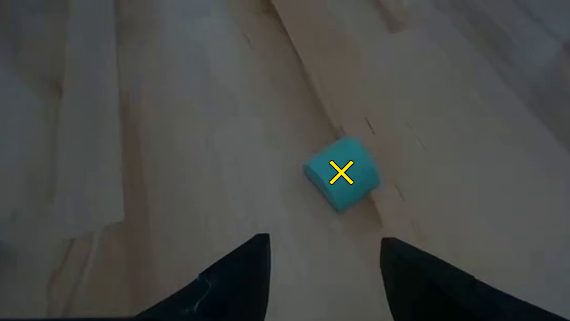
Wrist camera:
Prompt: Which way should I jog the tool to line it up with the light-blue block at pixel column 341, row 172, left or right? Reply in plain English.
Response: Right, judging by the image.

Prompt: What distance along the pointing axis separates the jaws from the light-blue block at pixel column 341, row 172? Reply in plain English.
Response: 7.7 centimetres in the pointing direction.

